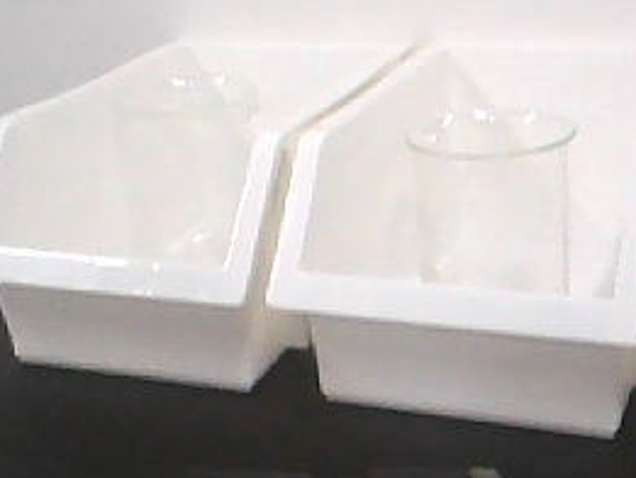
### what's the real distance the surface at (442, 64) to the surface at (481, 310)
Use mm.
221 mm

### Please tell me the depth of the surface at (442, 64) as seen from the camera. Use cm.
64.2 cm

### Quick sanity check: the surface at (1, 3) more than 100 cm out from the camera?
Nope

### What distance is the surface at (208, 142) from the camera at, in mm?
646 mm

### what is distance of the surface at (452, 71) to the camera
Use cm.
64.7 cm

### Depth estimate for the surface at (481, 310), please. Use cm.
45.7 cm

